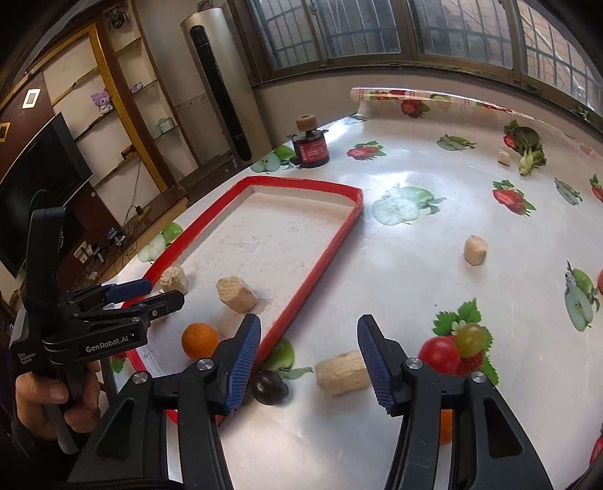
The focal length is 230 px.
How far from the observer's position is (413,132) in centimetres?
41.6

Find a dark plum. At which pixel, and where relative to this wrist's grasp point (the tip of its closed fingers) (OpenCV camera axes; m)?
(270,388), offset (-0.028, 0.055, 0.017)

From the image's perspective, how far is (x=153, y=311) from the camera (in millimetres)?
148

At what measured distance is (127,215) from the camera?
1584 mm

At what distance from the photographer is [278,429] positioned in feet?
0.462

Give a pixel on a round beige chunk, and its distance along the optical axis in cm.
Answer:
[174,278], 23.7 cm

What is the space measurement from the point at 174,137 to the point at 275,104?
923 mm

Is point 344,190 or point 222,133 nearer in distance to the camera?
point 344,190

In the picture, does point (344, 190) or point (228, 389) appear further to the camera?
point (344, 190)

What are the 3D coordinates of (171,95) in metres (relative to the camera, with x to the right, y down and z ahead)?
(-1.189, -1.441, 1.386)

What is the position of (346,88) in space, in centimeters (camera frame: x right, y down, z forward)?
(25.5, -112.0, 120.1)

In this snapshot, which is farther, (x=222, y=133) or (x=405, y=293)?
(x=222, y=133)

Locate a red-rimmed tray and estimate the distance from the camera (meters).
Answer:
(324, 264), 0.213 meters

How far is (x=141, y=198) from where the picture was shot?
1.628 metres

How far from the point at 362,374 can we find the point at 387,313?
65 millimetres

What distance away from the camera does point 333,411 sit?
0.143 meters

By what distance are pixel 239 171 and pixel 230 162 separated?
0.353 meters

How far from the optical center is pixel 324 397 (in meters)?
0.152

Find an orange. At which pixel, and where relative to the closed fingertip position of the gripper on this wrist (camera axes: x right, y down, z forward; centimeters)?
(199, 340), offset (-9.3, 3.2, 4.5)

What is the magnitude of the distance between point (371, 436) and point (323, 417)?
3.8cm

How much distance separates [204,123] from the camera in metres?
1.720
